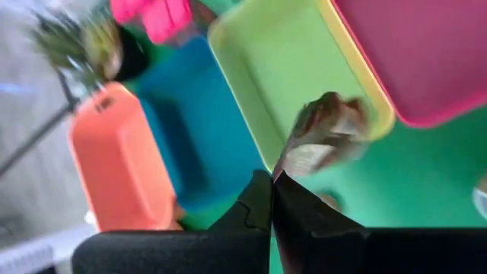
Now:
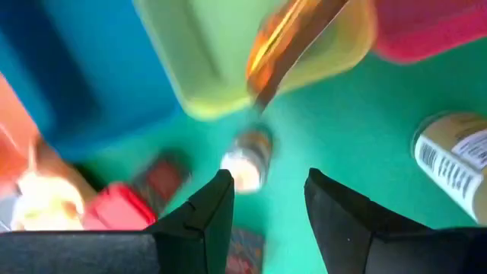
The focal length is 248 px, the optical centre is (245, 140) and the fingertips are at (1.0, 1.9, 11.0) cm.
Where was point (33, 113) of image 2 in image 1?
[173, 182]
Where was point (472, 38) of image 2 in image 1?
[472, 109]
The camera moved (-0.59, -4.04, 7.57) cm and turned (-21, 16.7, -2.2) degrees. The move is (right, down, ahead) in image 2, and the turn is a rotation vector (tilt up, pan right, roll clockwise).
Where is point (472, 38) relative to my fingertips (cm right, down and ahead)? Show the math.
Match in image 1: (472, 109)
Lens distortion: small
Without the rotation = (472, 109) rotated by (21, -16.7, 2.2) degrees = (382, 31)
Shift in x = 382 − 472 = -90 px
Pixels from centre = 382 − 245 = 137 px
Depth = (focal length × move right − pixels from centre × move ahead) / shift = (248 × (-0.59) − 137 × 7.57) / (-90) = (-146.32 − 1037.09) / (-90) = -1183.41 / (-90) = 13.1 cm
Right of the camera = (x − centre x) × depth / focal length = (472 − 245) × 13.1 / 248 = 12.0 cm
Down from the camera = (y − centre y) × depth / focal length = (38 − 140) × 13.1 / 248 = -5.4 cm
Offset = (right, down, depth) − fingertips = (12.0, -5.4, 13.1) − (1.0, 1.9, 11.0) = (11.0, -7.3, 2.1) cm
Would closing now pinch that exact spot? no
